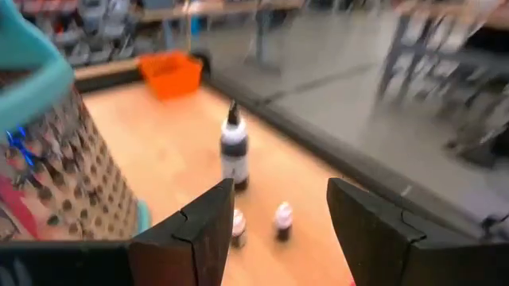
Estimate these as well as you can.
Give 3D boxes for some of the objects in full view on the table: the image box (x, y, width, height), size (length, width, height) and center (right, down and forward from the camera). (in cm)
- small bottle with white cap: [275, 202, 18, 40], [2.6, 1.8, 2.4], [3.1, 8.6, 28.2] cm

